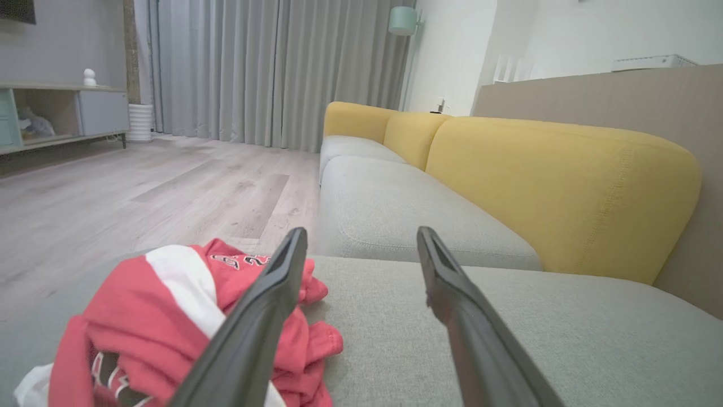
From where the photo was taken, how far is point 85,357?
0.598ft

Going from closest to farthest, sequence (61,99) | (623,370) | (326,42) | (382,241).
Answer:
1. (623,370)
2. (382,241)
3. (61,99)
4. (326,42)

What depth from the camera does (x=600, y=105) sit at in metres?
0.975

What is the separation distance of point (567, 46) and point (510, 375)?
77.54 inches

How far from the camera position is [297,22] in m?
3.137

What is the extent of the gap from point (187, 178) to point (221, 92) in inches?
75.44

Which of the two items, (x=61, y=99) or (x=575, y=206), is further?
(x=61, y=99)

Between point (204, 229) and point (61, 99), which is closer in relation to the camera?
point (204, 229)

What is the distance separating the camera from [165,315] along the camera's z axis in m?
0.186

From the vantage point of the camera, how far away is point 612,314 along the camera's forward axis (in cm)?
40.7

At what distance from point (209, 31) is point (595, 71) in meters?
3.635

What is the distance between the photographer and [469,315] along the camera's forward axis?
76mm

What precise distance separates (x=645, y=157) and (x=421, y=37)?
2.993 metres

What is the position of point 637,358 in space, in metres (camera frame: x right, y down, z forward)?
(0.339, 0.175, 0.320)

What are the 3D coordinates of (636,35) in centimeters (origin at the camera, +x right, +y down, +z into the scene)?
(115.3, -75.9, 108.0)

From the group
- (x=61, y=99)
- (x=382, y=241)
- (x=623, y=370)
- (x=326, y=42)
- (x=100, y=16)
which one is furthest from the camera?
(x=326, y=42)

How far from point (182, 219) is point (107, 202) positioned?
43.0 centimetres

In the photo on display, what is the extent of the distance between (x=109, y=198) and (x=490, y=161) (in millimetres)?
1853

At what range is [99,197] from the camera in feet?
4.535

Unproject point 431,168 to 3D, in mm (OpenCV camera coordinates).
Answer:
(409, -283, 1630)

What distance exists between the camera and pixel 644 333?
0.370m

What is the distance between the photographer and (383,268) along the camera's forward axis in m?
0.444

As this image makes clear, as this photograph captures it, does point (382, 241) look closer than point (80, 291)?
No
